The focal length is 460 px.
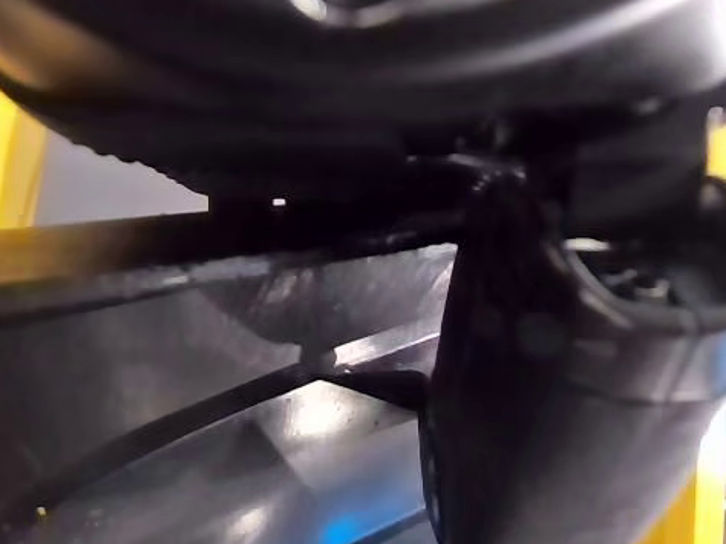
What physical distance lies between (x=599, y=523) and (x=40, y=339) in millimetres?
82

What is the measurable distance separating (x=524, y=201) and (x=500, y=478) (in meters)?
0.040

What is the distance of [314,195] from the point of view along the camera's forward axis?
0.071 metres

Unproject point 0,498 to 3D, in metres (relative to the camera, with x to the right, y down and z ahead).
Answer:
(-0.056, 0.035, 0.065)

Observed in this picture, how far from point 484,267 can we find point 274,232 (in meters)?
0.035

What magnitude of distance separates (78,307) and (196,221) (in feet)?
0.077

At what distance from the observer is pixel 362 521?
0.112m

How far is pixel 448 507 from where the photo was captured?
0.077 meters

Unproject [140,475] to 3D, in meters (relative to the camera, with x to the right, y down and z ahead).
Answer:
(-0.040, 0.037, 0.078)

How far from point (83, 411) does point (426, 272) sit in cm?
6.3

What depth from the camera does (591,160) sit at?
0.052 meters

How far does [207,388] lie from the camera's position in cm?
7.8

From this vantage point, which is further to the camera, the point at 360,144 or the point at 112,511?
the point at 112,511

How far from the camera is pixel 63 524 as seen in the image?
0.073 metres

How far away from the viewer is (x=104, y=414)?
6.9 centimetres

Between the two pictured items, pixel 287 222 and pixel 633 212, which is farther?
pixel 287 222

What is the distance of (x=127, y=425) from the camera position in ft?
0.237

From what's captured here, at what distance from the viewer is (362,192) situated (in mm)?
70

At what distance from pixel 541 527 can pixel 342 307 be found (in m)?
0.047

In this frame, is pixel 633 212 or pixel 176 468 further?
pixel 176 468

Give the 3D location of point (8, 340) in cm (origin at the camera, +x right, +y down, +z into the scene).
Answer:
(-4.6, 0.9, 5.7)
